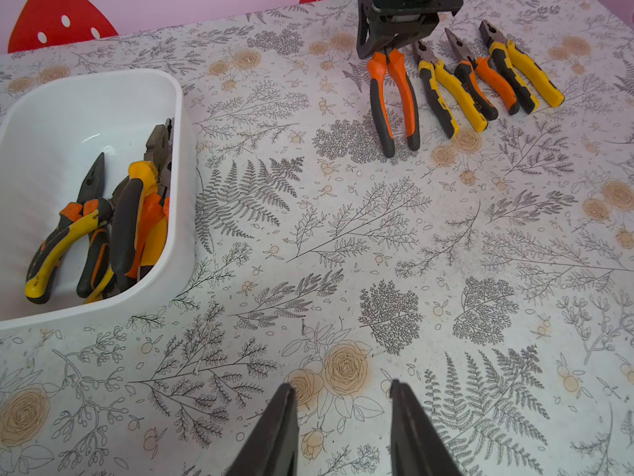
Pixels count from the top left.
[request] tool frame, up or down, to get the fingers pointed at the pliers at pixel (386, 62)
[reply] Up.
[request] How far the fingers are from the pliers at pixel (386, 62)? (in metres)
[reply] Approx. 0.303 metres.
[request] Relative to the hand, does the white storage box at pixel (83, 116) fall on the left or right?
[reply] Left.
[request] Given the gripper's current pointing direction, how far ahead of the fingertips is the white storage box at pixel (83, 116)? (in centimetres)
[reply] Approx. 26.7 centimetres.
